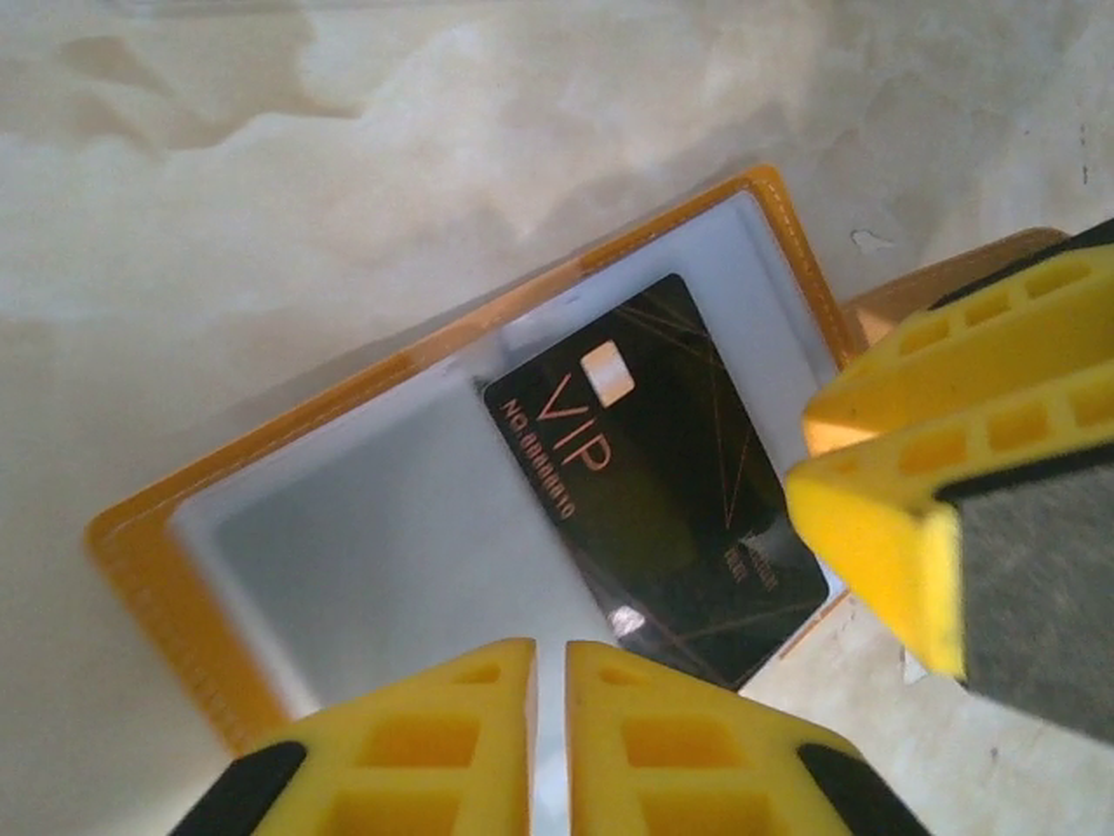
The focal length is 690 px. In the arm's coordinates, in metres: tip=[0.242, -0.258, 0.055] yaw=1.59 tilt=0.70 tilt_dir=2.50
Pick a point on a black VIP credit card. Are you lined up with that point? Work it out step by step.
Black VIP credit card: at (624, 425)
Spot straight below the gripper: (464, 626)
Error right in the picture: about 0.032 m
Error up in the picture: about 0.037 m
Picture right, in the arm's axes = (cos(yaw), sin(yaw)) = (cos(1.59), sin(1.59)) = (-0.019, 1.000)
Picture up, in the arm's axes = (-sin(yaw), cos(yaw)) = (-1.000, -0.019)
Move = error right * picture right + error up * picture up = 0.032 * (-0.019, 1.000) + 0.037 * (-1.000, -0.019) = (-0.038, 0.031) m
Target = tip + move = (0.242, -0.258) + (-0.038, 0.031) = (0.204, -0.227) m
Distance to move = sqrt((-0.038)^2 + 0.031^2) = 0.049 m
Lined up (within 0.02 m)? 0.049 >= 0.02, so no
